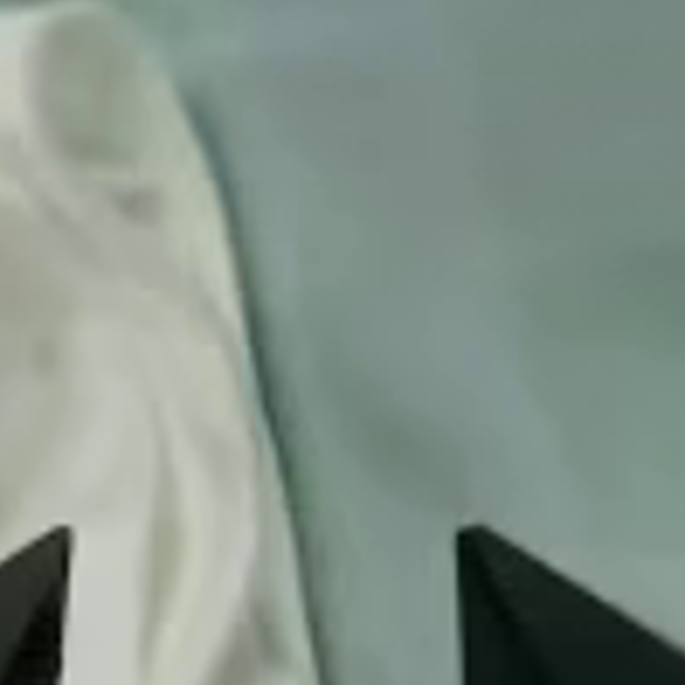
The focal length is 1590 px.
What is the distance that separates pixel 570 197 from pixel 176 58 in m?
0.064

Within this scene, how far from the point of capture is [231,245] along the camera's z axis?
9.23 inches

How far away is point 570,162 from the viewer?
19.2cm

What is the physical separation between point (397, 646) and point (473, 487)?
0.035 meters

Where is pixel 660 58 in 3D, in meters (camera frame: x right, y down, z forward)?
(0.036, -0.032, 0.180)

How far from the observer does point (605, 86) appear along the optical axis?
0.185 meters

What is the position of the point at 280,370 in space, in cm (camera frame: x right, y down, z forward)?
(-0.9, 0.4, 23.5)

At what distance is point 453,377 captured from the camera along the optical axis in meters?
0.216

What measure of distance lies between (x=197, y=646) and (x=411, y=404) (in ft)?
0.224

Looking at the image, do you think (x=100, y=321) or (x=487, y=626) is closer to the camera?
(x=487, y=626)

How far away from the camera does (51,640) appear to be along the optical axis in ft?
0.582

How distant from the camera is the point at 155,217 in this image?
236 millimetres

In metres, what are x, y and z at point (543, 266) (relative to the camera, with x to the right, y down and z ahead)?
(0.025, -0.010, 0.200)

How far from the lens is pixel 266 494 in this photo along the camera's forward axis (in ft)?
0.804

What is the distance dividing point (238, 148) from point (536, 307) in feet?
0.164

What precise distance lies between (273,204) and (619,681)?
0.095 meters

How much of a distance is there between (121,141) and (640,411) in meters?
0.087

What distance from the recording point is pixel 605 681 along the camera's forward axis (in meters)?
0.153

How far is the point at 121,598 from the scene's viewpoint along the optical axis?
0.890 feet

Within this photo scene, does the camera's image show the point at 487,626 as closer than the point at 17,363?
Yes
